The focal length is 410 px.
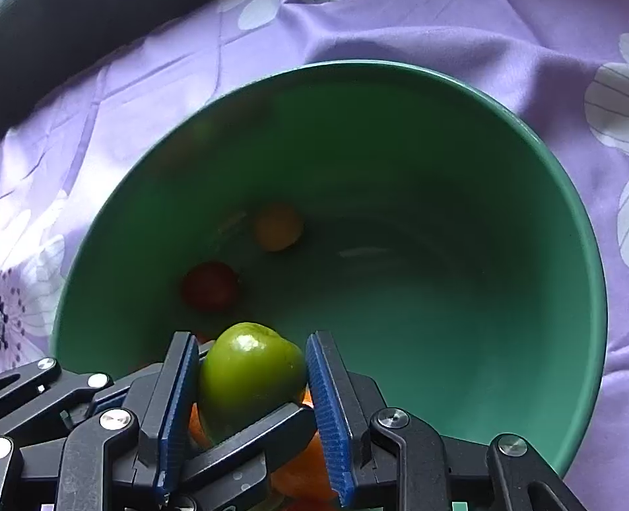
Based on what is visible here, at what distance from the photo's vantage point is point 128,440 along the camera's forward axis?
0.070m

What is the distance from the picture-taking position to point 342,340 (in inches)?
7.30

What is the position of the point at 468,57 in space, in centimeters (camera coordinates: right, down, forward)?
(9.6, -11.5, 21.1)

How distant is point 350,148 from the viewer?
183 mm

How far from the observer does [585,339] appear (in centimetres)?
8.4

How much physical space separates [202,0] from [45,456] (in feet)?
1.745

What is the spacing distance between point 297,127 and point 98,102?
0.337 meters

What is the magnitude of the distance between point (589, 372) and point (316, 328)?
0.432 ft

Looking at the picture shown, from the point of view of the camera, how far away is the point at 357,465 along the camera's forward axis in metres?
0.074

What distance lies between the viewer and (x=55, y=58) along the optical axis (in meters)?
0.463

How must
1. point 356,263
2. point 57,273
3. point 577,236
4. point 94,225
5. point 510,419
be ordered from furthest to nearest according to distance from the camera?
point 57,273
point 356,263
point 94,225
point 510,419
point 577,236

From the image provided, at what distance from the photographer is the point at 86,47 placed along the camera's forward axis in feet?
1.506

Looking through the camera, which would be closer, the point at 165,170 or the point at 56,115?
the point at 165,170

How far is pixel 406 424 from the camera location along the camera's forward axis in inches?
3.17

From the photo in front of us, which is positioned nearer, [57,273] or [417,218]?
[417,218]

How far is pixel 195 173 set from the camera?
0.627 ft

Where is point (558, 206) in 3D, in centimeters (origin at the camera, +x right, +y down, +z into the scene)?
(7.1, -1.3, 10.2)

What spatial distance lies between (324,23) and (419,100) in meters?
0.171

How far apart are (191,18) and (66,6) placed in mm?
209

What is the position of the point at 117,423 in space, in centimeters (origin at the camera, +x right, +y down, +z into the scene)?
(-3.9, 3.5, 7.2)

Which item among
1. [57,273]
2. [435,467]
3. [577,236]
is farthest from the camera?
[57,273]

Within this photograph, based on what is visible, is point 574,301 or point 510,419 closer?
point 574,301

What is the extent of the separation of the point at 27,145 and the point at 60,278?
12.64 inches
